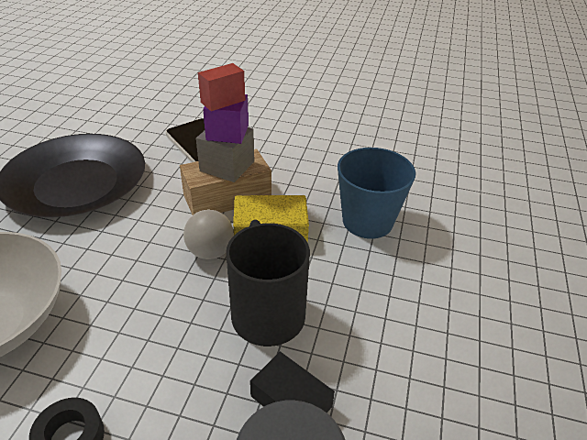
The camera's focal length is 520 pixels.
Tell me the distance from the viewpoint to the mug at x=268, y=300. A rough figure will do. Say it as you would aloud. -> eighteen inches
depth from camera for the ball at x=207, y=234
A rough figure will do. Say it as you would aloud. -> twenty-two inches
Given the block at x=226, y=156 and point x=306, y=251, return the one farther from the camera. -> the block at x=226, y=156
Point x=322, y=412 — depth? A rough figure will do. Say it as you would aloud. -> thirteen inches
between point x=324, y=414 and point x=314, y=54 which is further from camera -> point x=314, y=54
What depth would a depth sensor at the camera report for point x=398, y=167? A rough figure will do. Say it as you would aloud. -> twenty-five inches
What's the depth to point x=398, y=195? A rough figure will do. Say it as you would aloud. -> twenty-three inches
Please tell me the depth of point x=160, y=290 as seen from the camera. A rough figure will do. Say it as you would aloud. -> twenty-two inches
